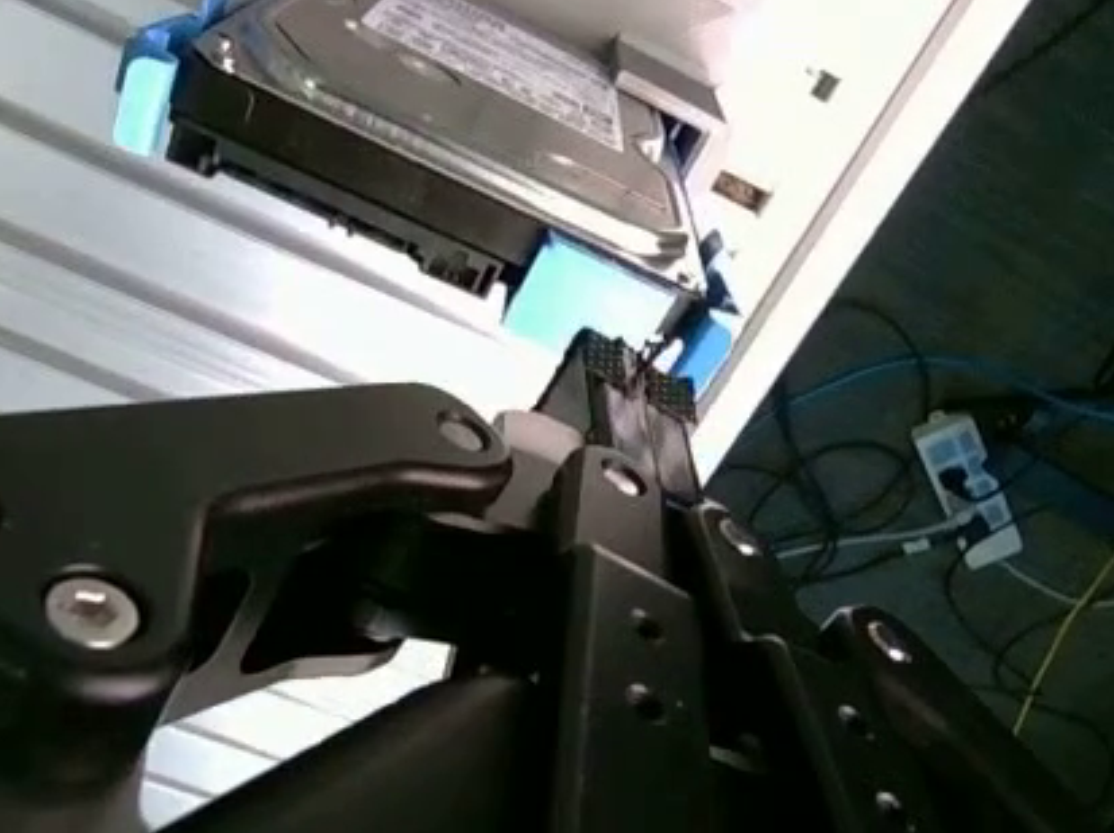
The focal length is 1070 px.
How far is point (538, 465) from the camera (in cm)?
12.7
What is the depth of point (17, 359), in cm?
37.7
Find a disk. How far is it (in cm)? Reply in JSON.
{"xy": [465, 74], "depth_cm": 22.3}
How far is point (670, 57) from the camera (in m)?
0.311
